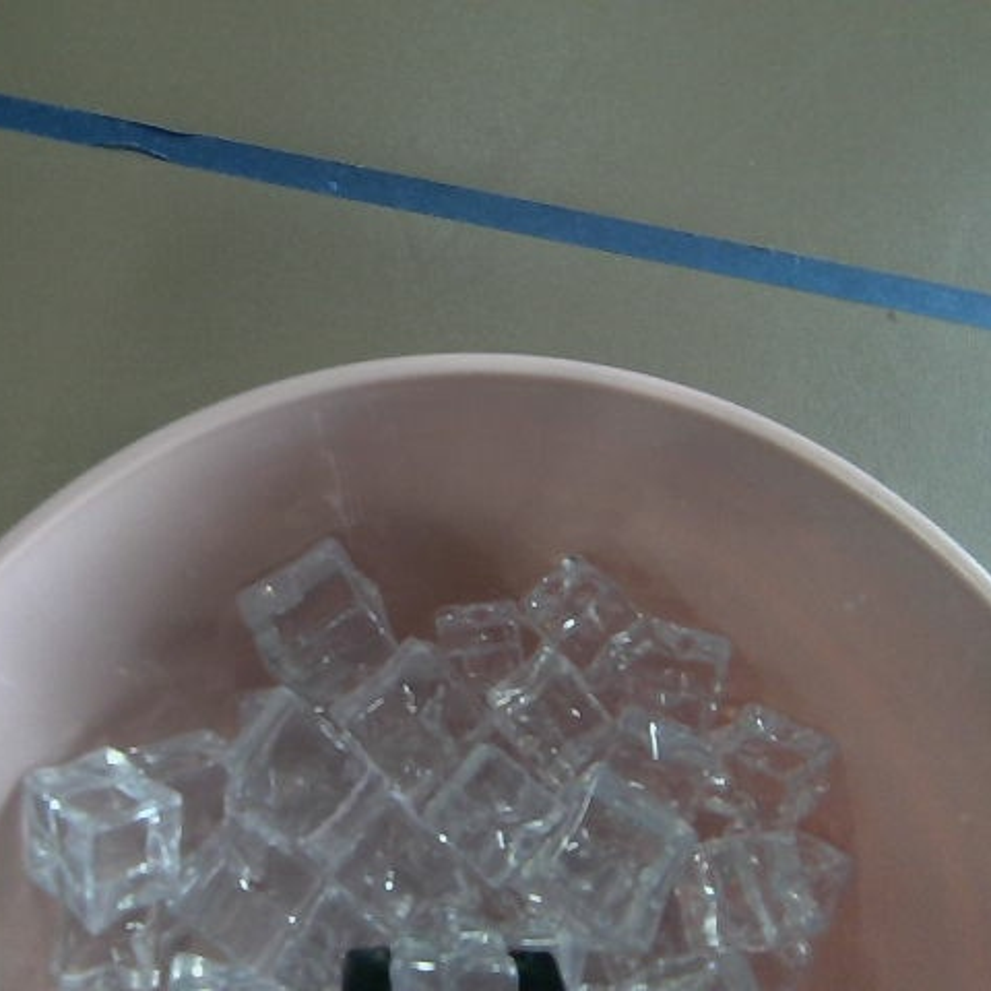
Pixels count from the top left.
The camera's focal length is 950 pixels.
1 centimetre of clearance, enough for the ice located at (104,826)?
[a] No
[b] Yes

[a]

